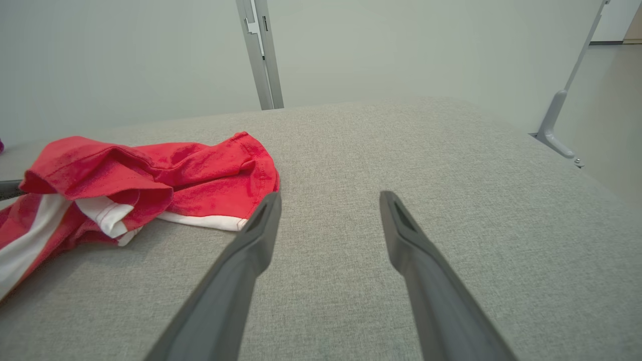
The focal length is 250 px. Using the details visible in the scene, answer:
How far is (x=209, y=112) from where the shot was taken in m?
0.784

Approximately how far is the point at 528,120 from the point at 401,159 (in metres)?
0.908

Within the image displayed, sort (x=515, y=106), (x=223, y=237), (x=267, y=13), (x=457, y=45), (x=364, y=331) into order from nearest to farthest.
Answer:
(x=364, y=331) → (x=223, y=237) → (x=267, y=13) → (x=457, y=45) → (x=515, y=106)

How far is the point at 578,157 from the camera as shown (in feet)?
2.681

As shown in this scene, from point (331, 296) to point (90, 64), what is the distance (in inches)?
36.57

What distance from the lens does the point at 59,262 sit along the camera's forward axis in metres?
0.212

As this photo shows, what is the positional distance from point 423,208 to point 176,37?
0.769 metres

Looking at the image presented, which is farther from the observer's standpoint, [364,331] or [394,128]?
[394,128]

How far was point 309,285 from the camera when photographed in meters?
0.189

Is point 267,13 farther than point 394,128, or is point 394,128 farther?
point 267,13

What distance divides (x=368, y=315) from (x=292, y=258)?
0.236ft

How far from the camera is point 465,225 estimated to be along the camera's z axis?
22.2cm

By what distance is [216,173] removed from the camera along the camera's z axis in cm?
26.1

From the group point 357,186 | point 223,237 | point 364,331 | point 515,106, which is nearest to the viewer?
point 364,331

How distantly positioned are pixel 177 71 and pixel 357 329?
812 mm

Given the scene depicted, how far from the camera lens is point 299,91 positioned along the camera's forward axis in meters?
0.782

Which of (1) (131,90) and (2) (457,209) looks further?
(1) (131,90)

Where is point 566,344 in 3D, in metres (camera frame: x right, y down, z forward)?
(0.166, 0.111, 0.155)

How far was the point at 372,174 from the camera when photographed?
0.278 metres

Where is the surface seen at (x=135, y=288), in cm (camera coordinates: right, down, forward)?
(-14.8, 8.7, 19.2)

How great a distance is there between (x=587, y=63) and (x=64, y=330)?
1.345 m

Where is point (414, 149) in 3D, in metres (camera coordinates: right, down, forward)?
(0.121, -0.039, 0.318)

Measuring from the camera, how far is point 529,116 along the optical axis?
34.29 inches
